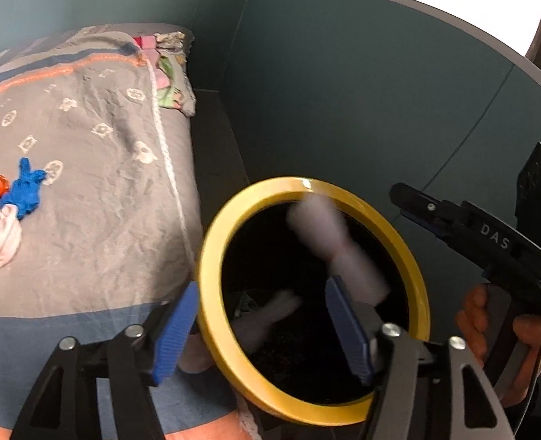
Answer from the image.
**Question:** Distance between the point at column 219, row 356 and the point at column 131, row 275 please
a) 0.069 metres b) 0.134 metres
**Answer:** b

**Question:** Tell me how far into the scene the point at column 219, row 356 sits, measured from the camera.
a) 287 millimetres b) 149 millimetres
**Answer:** b

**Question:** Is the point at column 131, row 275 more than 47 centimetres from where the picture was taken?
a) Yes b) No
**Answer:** b

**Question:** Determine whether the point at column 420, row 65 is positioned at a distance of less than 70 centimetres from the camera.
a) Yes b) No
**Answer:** a

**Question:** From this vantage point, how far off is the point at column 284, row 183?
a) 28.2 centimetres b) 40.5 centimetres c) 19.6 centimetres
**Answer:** a

